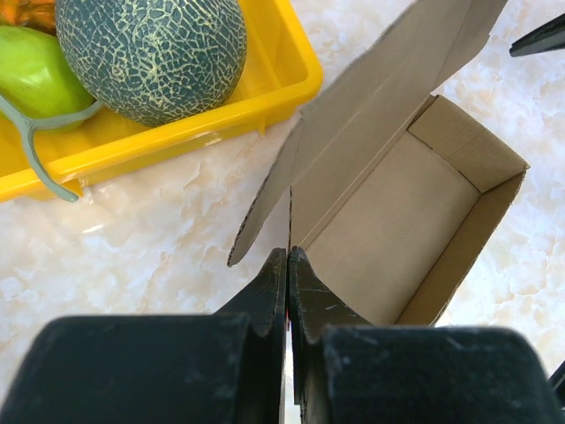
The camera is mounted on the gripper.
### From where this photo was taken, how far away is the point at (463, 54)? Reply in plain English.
25.0cm or so.

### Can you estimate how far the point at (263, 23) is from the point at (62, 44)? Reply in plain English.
About 15.5cm.

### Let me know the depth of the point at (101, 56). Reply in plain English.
Roughly 19.3cm.

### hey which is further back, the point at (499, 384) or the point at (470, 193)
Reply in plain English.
I think the point at (470, 193).

